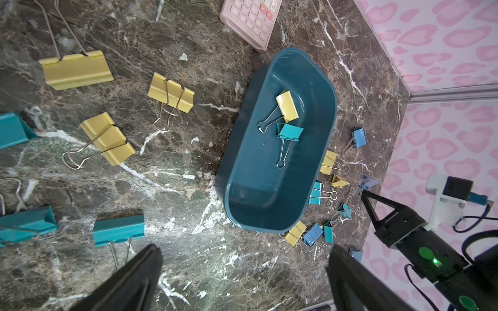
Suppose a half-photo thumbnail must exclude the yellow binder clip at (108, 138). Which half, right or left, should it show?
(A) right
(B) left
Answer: (A) right
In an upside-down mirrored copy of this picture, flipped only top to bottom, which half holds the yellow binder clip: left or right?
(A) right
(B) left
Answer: (B) left
